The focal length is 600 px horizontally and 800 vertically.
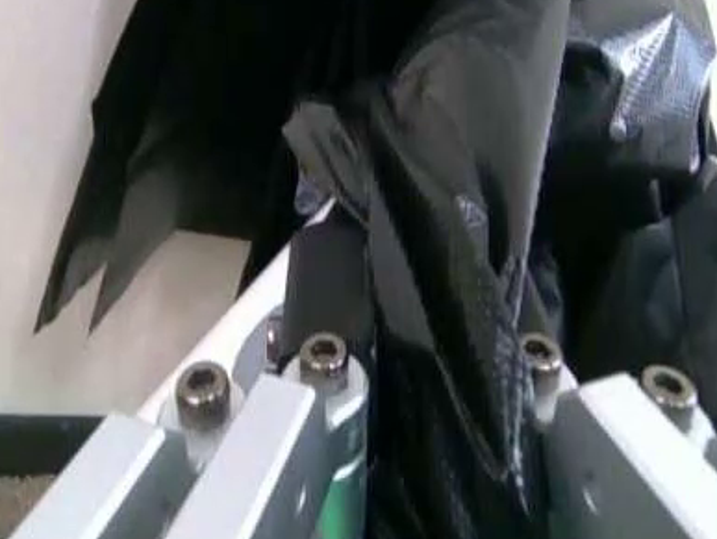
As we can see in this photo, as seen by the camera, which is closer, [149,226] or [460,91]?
[460,91]

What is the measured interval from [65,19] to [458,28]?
0.833 feet

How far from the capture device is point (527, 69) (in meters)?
0.13

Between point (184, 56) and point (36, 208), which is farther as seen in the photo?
point (36, 208)

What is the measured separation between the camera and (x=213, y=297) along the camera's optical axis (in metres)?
0.47

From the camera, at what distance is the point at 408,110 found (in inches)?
5.09

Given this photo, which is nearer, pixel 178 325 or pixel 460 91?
pixel 460 91

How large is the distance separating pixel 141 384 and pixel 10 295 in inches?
4.98

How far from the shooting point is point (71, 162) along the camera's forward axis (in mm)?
355

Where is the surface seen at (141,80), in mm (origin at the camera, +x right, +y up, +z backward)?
(-94, 61, -253)

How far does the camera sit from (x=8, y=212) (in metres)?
0.35

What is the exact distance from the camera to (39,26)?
305mm

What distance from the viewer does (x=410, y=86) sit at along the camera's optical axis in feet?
0.43

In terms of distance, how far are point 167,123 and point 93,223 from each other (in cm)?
5.7

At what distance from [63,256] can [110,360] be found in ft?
0.59

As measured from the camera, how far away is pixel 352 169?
127 millimetres

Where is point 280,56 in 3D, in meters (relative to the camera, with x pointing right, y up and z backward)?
(-0.035, 0.072, -0.267)

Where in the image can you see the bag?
[604, 137]
